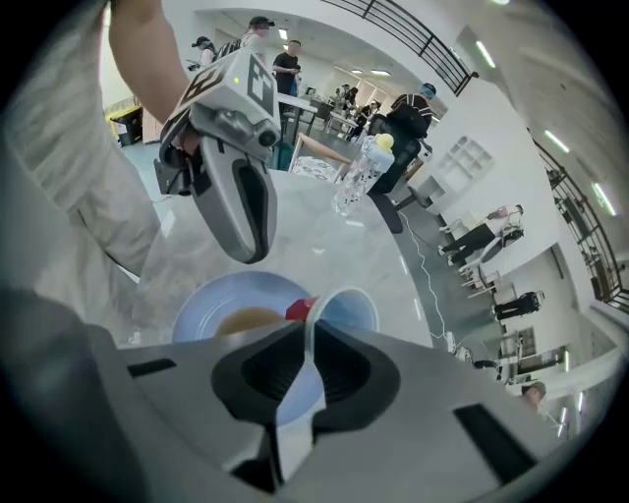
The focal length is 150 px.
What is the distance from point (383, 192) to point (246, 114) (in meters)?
1.432

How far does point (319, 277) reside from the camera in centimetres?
31.6

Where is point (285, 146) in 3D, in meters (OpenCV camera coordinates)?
(-0.288, -1.061, 1.397)

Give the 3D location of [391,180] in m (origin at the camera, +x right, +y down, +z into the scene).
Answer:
(0.707, -0.589, 1.169)

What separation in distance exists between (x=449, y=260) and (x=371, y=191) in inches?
87.10

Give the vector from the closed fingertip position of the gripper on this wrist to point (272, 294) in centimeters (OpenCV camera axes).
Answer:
(-6.4, 3.3, 14.6)

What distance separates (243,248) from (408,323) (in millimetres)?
431

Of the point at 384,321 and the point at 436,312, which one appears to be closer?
the point at 384,321

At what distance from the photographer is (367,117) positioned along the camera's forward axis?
2.973m

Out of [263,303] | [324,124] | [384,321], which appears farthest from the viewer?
[324,124]

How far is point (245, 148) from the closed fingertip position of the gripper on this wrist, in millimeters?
161

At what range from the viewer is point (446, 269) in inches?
77.11

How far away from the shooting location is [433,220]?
8.849 feet

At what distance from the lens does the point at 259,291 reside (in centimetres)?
24.8

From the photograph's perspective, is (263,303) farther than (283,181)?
No

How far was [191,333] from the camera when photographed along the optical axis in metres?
0.175

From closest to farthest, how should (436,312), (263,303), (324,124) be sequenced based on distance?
(263,303)
(436,312)
(324,124)

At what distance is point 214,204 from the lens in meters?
0.092

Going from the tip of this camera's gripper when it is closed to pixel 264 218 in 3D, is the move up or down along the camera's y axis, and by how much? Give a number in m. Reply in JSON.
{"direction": "up", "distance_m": 0.079}

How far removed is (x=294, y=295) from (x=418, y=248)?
2315mm

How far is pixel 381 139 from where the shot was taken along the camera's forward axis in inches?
10.66

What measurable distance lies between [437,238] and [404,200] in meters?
2.043

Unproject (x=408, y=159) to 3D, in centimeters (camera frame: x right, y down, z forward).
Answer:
(81.4, -73.5, 102.4)

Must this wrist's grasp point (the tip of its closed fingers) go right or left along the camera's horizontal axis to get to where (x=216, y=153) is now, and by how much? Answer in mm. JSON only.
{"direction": "left", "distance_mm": 65}

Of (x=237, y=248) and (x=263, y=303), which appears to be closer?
(x=237, y=248)

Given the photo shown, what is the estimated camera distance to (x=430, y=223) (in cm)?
255.5

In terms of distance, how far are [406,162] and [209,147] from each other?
1459 mm
